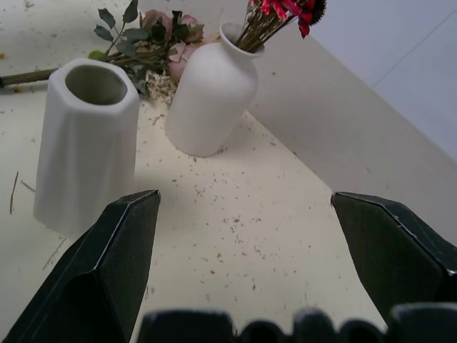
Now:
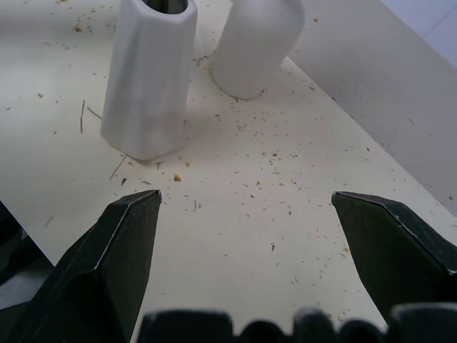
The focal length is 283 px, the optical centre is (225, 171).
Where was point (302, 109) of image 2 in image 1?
[263, 166]
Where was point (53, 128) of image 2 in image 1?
out of view
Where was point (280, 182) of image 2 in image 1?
[243, 250]
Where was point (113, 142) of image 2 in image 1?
[50, 224]
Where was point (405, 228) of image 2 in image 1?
on the gripper
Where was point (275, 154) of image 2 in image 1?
[236, 220]
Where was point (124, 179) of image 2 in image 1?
hidden
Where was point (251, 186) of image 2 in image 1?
[212, 258]
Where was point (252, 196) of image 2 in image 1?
[213, 271]
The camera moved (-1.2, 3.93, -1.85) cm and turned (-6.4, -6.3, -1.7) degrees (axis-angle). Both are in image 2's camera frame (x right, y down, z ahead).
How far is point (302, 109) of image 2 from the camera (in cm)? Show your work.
Same point in image 1: (263, 166)
Lens distortion: small
Without the rotation = (263, 166) rotated by (6.4, 6.3, 1.7) degrees = (296, 135)
Disparity in y = 135 - 109 = 26 px
Pixels from centre = 135 - 171 = -36 px
Depth = (focal length * move down - pixels from centre * move ahead) / disparity = (283 * 3.93 - (-36) * (-1.85)) / 26 = (1112.19 - 66.6) / 26 = 1045.59 / 26 = 40.2 cm
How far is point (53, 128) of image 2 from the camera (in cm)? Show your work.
Same point in image 1: out of view, so can't triangulate
Depth by eye ~ 25.4 cm
